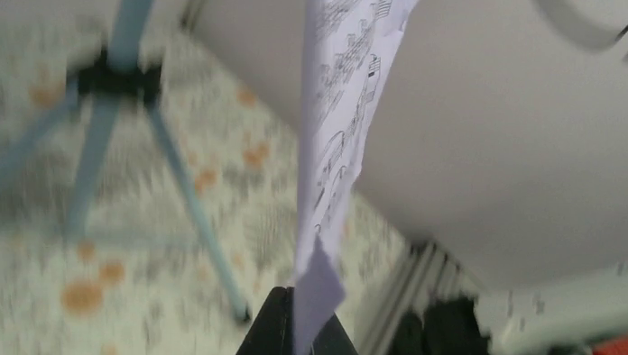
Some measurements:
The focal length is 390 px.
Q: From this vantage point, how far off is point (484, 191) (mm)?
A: 737
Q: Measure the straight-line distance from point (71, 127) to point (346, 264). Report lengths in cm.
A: 45.8
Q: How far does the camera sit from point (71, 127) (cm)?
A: 51.7
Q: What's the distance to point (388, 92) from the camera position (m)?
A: 0.747
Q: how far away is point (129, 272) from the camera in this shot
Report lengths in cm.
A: 43.6
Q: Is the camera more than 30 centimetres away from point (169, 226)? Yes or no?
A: yes
